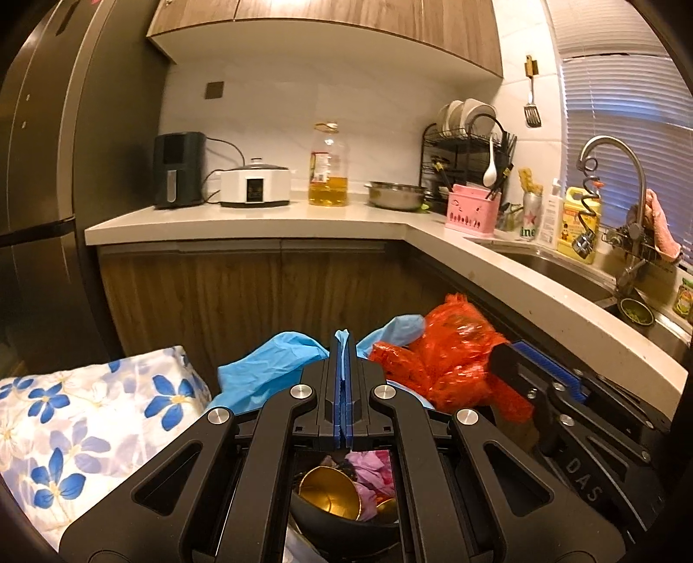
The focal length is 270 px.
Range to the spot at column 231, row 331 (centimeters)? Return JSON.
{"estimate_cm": 72.8}
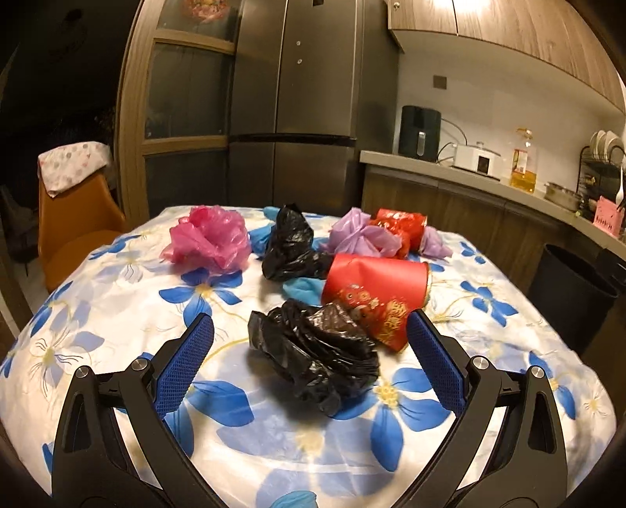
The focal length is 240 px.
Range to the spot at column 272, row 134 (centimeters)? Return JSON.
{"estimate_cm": 98.0}
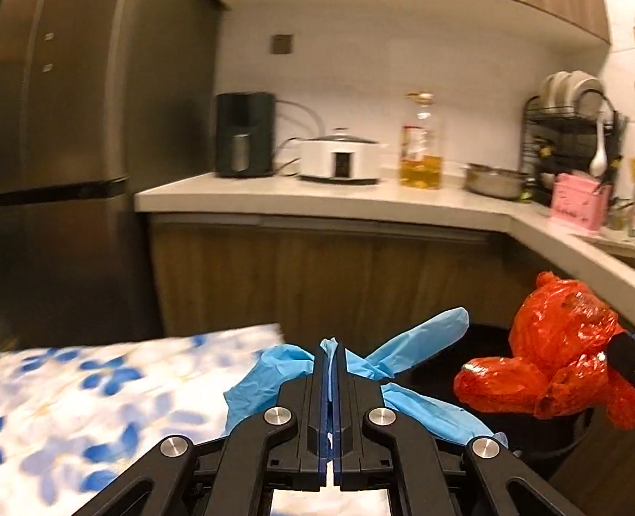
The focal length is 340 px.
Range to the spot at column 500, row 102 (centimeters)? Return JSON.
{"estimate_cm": 113.3}
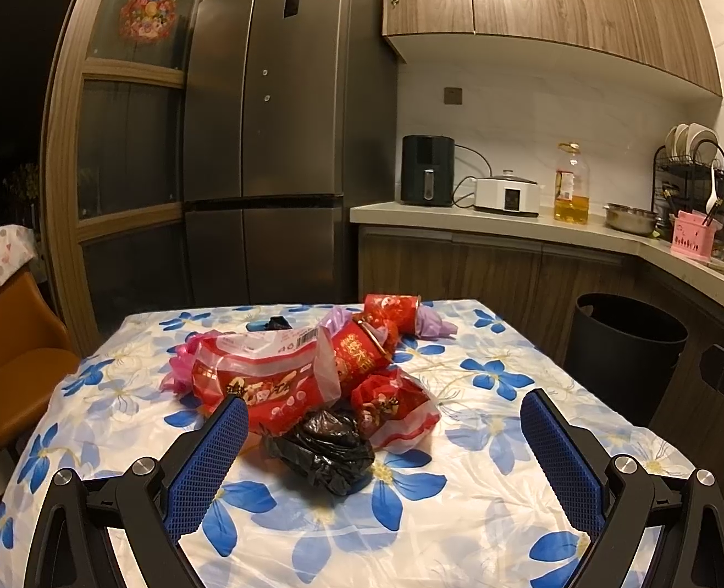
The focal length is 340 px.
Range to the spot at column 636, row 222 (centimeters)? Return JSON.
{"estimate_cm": 99.8}
